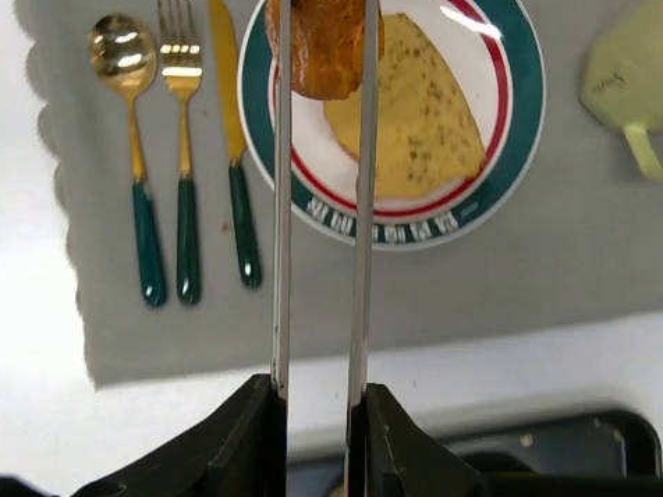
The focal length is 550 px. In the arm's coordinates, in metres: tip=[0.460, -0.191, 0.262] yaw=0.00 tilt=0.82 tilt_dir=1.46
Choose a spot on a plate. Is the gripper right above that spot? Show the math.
Plate: at (517, 137)
Where the gripper would land: (293, 330)
Gap right in the picture ≈ 0.149 m
Gap up in the picture ≈ 0.130 m
Picture right, in the arm's axes = (cos(yaw), sin(yaw)) = (cos(0.00), sin(0.00)) = (1.000, 0.000)
Picture up, in the arm's axes = (-sin(yaw), cos(yaw)) = (0.000, 1.000)
Move = gap right × picture right + gap up × picture up = 0.149 × (1.000, 0.000) + 0.130 × (0.000, 1.000) = (0.149, 0.130) m
Goal = tip + move = (0.460, -0.191) + (0.149, 0.130) = (0.609, -0.061) m
Distance to move = √(0.149² + 0.130²) = 0.198 m
Lined up (within 0.02 m)? 0.198 ≥ 0.02, so no
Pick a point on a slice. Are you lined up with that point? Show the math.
Slice: at (414, 113)
Where the gripper would land: (293, 330)
Gap right in the picture ≈ 0.075 m
Gap up in the picture ≈ 0.139 m
Picture right, in the arm's axes = (cos(yaw), sin(yaw)) = (cos(0.00), sin(0.00)) = (1.000, 0.000)
Picture up, in the arm's axes = (-sin(yaw), cos(yaw)) = (0.000, 1.000)
Move = gap right × picture right + gap up × picture up = 0.075 × (1.000, 0.000) + 0.139 × (0.000, 1.000) = (0.075, 0.139) m
Goal = tip + move = (0.460, -0.191) + (0.075, 0.139) = (0.535, -0.052) m
Distance to move = √(0.075² + 0.139²) = 0.158 m
Lined up (within 0.02 m)? 0.158 ≥ 0.02, so no
